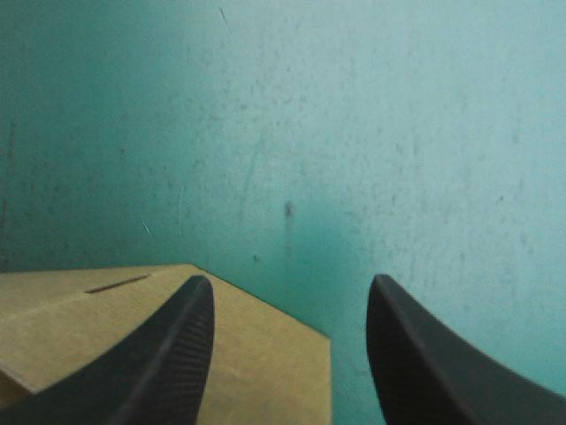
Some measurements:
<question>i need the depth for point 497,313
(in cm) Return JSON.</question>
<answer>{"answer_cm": 27.0}</answer>
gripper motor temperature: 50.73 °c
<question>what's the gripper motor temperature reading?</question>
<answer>50.73 °c</answer>
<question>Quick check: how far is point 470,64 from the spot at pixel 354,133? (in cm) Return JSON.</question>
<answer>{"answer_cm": 8.5}</answer>
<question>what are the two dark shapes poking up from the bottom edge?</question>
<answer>probably the gripper's fingers</answer>
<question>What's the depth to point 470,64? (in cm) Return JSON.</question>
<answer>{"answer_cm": 28.1}</answer>
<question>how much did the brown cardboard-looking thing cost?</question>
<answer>i can't tell its price from a photo.</answer>
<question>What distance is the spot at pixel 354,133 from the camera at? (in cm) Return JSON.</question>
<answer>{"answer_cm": 28.4}</answer>
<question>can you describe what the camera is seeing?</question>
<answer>most of the view is a scuffed teal surface with small specks and scratches. a tan, cardboard-like object with flat folded faces sits at the lower left. two dark, blurry gripper fingers come in from the bottom edge.</answer>
